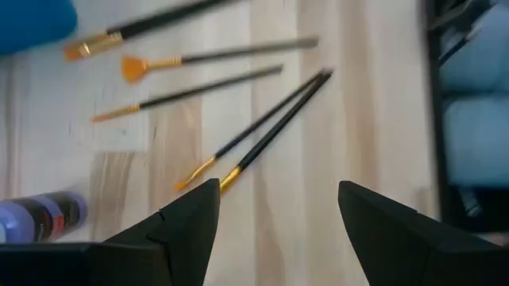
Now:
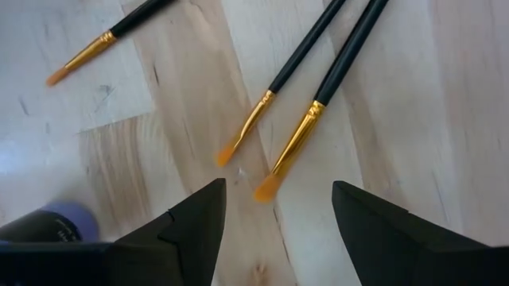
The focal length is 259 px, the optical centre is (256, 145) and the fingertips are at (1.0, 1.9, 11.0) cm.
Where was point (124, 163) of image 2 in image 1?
[117, 177]
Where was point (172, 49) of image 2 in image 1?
[168, 122]
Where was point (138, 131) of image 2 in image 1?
[133, 160]
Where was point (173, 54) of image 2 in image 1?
[168, 124]
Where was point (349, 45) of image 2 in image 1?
[260, 143]
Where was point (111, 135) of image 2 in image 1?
[116, 158]
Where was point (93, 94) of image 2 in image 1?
[114, 133]
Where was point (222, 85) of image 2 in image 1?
[189, 147]
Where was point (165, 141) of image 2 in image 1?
[146, 170]
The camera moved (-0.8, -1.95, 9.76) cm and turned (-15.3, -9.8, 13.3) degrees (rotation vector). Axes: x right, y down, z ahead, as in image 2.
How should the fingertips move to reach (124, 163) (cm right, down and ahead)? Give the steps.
Match in image 1: (117, 177)
Lens distortion: small
Without the rotation = (117, 177) rotated by (15.3, 9.8, -13.3) degrees = (173, 132)
Shift in x = 173 - 124 = 49 px
Pixels from centre = 173 - 256 = -83 px
Depth = (focal length · move right - pixels from centre · move ahead) / shift = (259 · (-0.8) - (-83) · 9.76) / 49 = (-207.2 - (-810.08)) / 49 = 602.88 / 49 = 12.3 cm
Right of the camera = (x - centre x) · depth / focal length = (124 - 256) · 12.3 / 259 = -6.3 cm
Down from the camera = (y - centre y) · depth / focal length = (163 - 145) · 12.3 / 259 = 0.9 cm
Offset = (right, down, depth) - fingertips = (-6.3, 0.9, 12.3) - (1.0, 1.9, 11.0) = (-7.3, -1.0, 1.3) cm
Between the fingers? no
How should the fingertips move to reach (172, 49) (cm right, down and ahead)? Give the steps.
Match in image 1: (168, 122)
Lens distortion: small
Without the rotation = (168, 122) rotated by (15.3, 9.8, -13.3) degrees = (201, 69)
Shift in x = 201 - 172 = 29 px
Pixels from centre = 201 - 256 = -55 px
Depth = (focal length · move right - pixels from centre · move ahead) / shift = (259 · (-0.8) - (-55) · 9.76) / 29 = (-207.2 - (-536.8)) / 29 = 329.6 / 29 = 11.4 cm
Right of the camera = (x - centre x) · depth / focal length = (172 - 256) · 11.4 / 259 = -3.7 cm
Down from the camera = (y - centre y) · depth / focal length = (49 - 145) · 11.4 / 259 = -4.2 cm
Offset = (right, down, depth) - fingertips = (-3.7, -4.2, 11.4) - (1.0, 1.9, 11.0) = (-4.7, -6.1, 0.4) cm
Between the fingers? no
